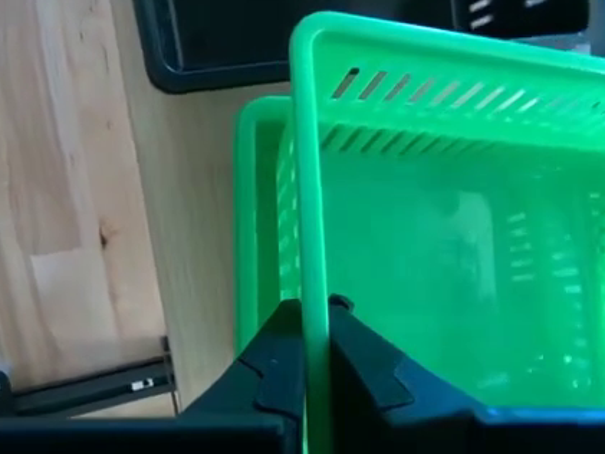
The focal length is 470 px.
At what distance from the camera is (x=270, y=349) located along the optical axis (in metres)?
0.08

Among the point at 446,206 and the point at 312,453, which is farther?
the point at 446,206

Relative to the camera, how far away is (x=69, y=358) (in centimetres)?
31.2

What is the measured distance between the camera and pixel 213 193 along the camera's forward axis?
0.19 metres

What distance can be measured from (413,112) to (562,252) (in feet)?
0.33

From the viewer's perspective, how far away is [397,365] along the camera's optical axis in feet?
0.24

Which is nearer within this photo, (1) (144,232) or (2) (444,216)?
(2) (444,216)

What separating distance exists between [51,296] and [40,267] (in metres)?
0.02

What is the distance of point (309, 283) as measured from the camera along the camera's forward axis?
91 mm

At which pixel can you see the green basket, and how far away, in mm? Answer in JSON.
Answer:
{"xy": [472, 226], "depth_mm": 188}

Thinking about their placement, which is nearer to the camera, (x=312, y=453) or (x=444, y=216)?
(x=312, y=453)

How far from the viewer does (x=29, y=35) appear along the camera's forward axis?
286 mm

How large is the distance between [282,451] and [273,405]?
0.03m

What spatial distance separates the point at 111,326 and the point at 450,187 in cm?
25.2

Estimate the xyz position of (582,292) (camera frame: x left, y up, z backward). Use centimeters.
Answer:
(-11.8, -2.8, -20.5)

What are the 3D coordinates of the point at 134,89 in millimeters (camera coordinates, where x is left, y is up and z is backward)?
(65, 53, -177)

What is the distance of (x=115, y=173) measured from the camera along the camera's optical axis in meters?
0.31

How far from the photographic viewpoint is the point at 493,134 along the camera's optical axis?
178 millimetres
